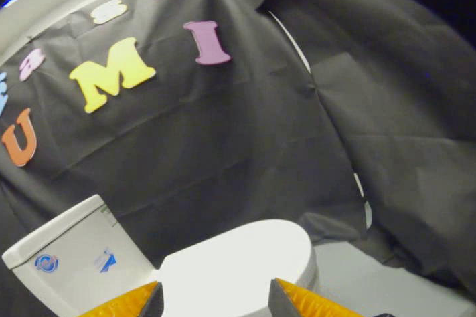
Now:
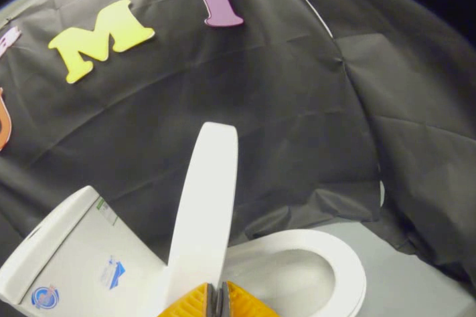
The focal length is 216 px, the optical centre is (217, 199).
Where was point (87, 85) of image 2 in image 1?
[102, 115]
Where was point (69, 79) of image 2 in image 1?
[87, 109]
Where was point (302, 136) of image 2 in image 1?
[287, 162]
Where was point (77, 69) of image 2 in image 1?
[94, 101]
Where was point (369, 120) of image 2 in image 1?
[343, 141]
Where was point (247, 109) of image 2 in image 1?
[236, 139]
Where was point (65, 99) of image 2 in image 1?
[83, 127]
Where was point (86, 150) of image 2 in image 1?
[99, 172]
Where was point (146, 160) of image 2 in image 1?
[150, 184]
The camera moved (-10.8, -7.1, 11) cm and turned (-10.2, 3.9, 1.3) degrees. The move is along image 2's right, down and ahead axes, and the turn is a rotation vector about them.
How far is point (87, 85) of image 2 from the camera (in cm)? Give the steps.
Same point in image 1: (102, 115)
Lens distortion: too large to triangulate
Depth by eye ≈ 62.4 cm
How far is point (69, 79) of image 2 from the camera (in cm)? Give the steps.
Same point in image 1: (87, 109)
Lens distortion: too large to triangulate
Depth by eye ≈ 58.2 cm
